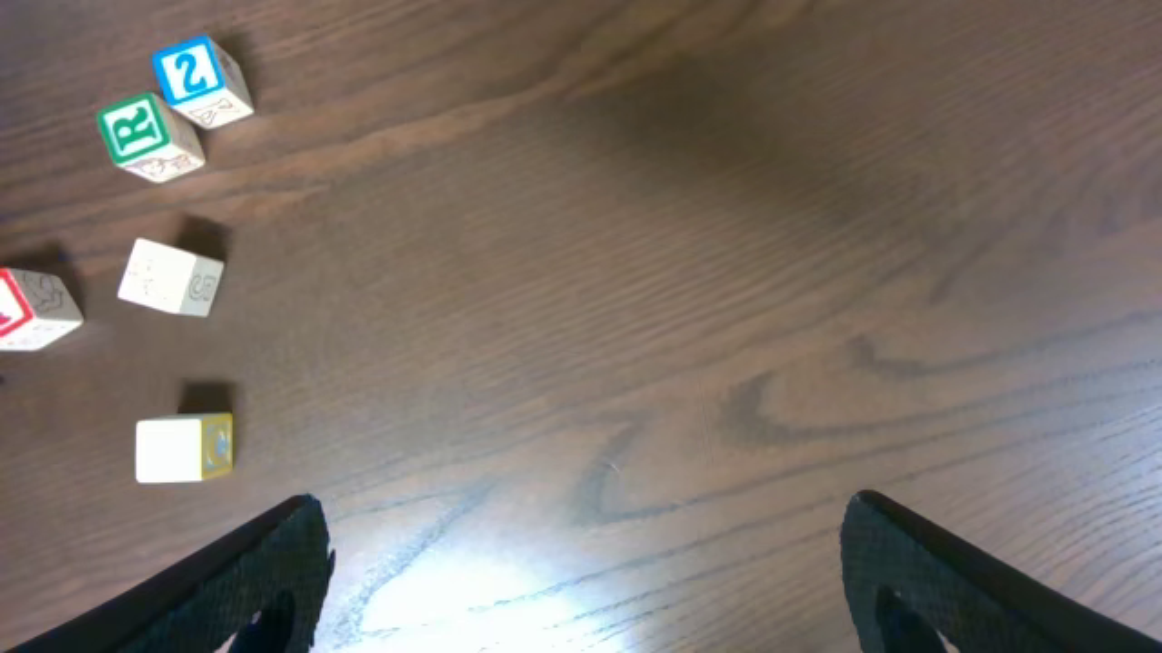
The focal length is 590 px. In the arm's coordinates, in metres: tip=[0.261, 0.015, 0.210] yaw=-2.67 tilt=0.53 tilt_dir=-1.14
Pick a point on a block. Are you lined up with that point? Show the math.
Block: pixel (39, 307)
Where the gripper would land: (565, 429)
Error right in the picture ≈ -0.259 m
Error up in the picture ≈ 0.058 m
Picture right, in the arm's axes = (cos(yaw), sin(yaw)) = (cos(-2.67), sin(-2.67)) = (-0.891, -0.454)
Picture up, in the arm's axes = (-sin(yaw), cos(yaw)) = (0.454, -0.891)
Move = error right · picture right + error up · picture up = -0.259 · (-0.891, -0.454) + 0.058 · (0.454, -0.891) = (0.257, 0.066) m
Goal = tip + move = (0.261, 0.015) + (0.257, 0.066) = (0.518, 0.081) m
Length of the move = √(0.257² + 0.066²) = 0.265 m
Lined up (within 0.02 m)? 0.265 ≥ 0.02, so no
